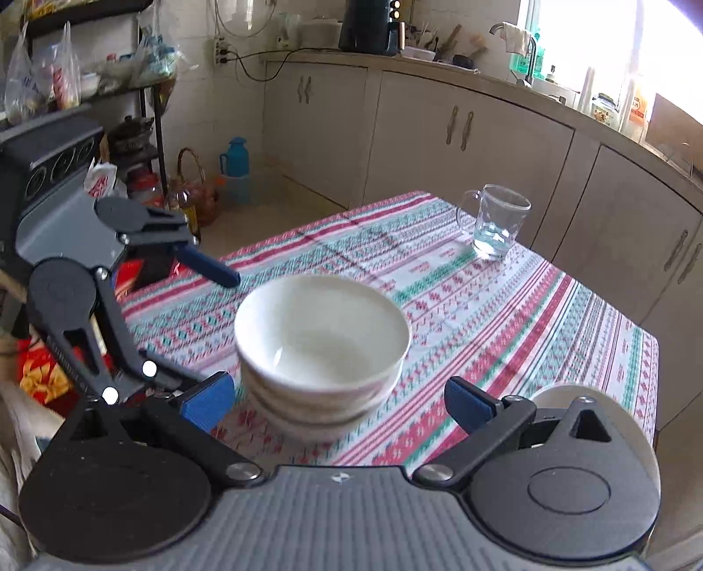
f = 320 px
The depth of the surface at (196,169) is 55 inches.
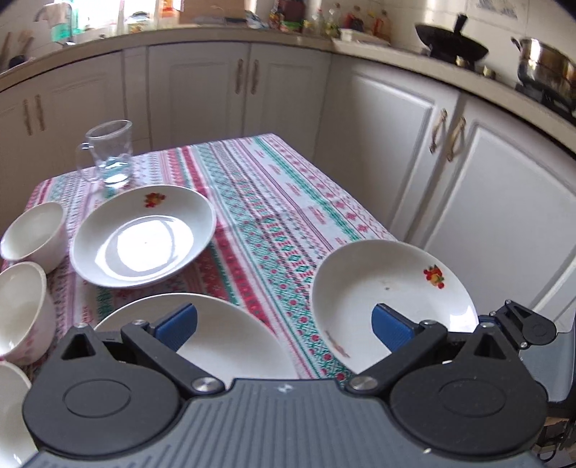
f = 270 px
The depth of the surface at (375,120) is 34 inches.
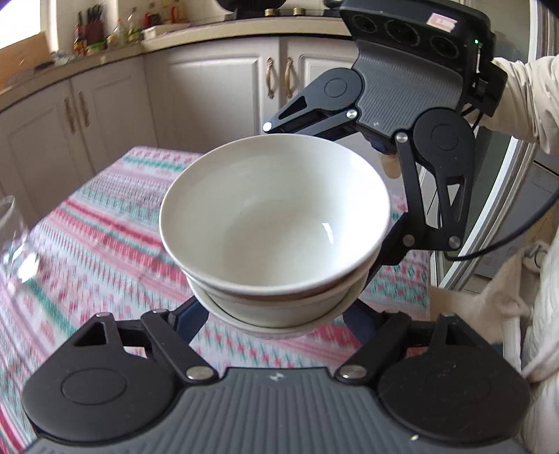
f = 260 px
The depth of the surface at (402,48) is 5 inches.
